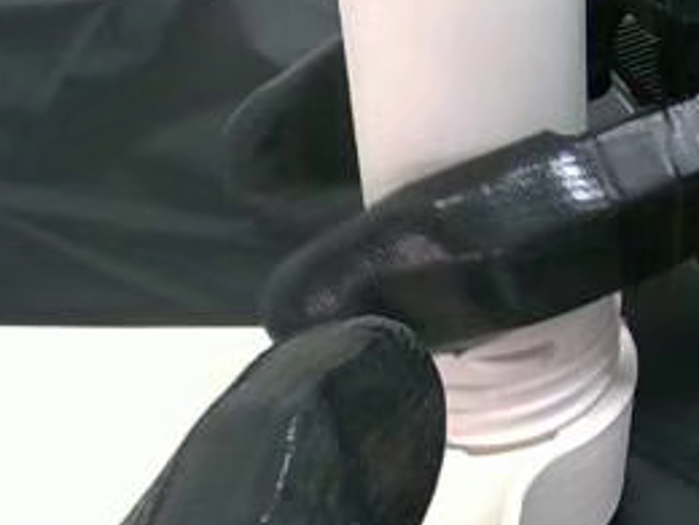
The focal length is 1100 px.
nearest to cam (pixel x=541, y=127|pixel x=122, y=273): pixel x=541, y=127
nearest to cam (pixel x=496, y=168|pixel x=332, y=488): pixel x=332, y=488
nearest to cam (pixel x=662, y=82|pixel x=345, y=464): pixel x=345, y=464
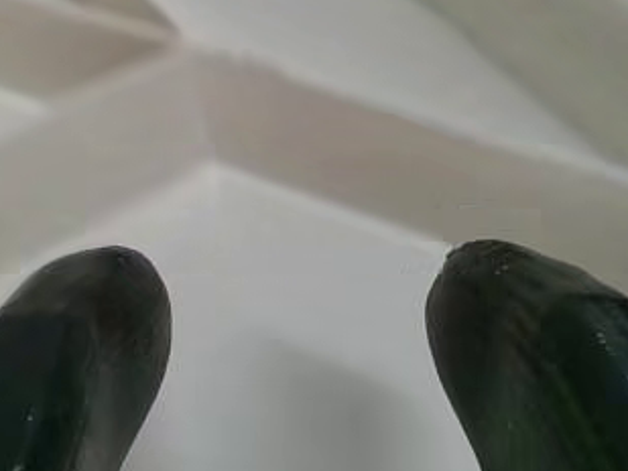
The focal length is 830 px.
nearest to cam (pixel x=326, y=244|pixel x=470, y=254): pixel x=470, y=254
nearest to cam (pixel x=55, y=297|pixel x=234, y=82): pixel x=55, y=297
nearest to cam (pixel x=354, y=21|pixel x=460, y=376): pixel x=460, y=376
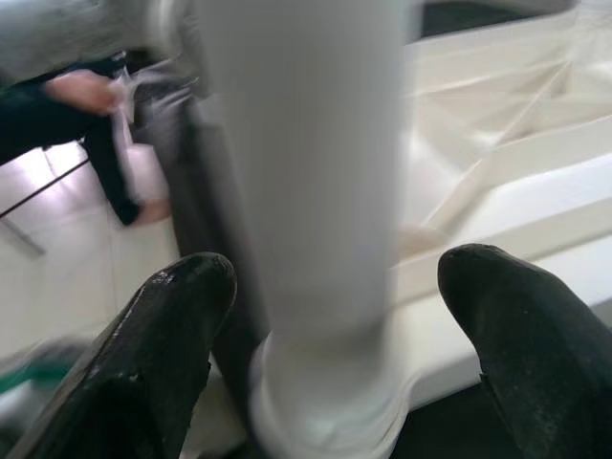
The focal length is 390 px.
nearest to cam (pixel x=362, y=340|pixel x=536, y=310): pixel x=536, y=310
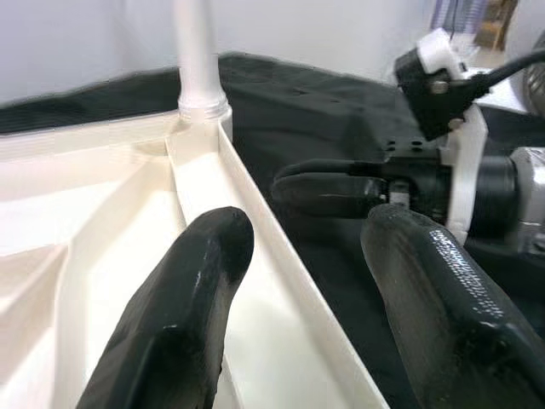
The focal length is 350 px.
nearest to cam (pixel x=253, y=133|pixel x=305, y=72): pixel x=253, y=133
